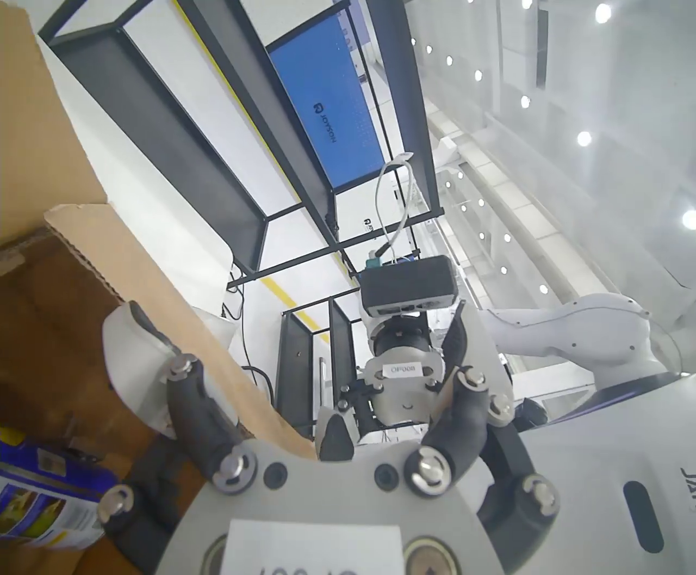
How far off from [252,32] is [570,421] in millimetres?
1125

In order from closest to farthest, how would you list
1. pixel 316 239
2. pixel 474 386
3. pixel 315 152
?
pixel 474 386 → pixel 315 152 → pixel 316 239

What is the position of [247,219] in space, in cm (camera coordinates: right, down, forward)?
(-35.1, -29.8, 106.8)

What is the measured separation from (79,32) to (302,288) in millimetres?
1945

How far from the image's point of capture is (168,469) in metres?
0.076

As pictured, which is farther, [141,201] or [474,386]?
[141,201]

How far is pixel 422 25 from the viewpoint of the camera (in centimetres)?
452.8

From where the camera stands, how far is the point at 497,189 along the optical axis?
5.024 m

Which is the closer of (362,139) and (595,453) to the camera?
(595,453)

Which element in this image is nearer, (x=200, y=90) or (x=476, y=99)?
(x=200, y=90)

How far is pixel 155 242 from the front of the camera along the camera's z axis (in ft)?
1.282

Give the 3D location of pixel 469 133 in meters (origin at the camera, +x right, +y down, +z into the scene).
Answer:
(2.846, -3.301, 5.247)

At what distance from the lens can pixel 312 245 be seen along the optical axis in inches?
114.28

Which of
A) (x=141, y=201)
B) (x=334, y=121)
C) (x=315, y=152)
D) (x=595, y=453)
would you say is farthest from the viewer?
(x=334, y=121)

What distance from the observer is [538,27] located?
3174mm

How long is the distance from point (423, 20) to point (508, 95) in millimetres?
2114

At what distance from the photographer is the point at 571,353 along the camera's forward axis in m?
0.392

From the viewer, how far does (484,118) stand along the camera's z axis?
16.411ft

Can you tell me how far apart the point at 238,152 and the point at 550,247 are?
17.390ft

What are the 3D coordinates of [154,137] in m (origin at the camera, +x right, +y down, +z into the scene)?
(-0.516, -0.447, 0.721)

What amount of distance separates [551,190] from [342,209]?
411.0 cm

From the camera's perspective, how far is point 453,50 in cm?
459.1

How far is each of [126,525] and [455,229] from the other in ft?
21.043
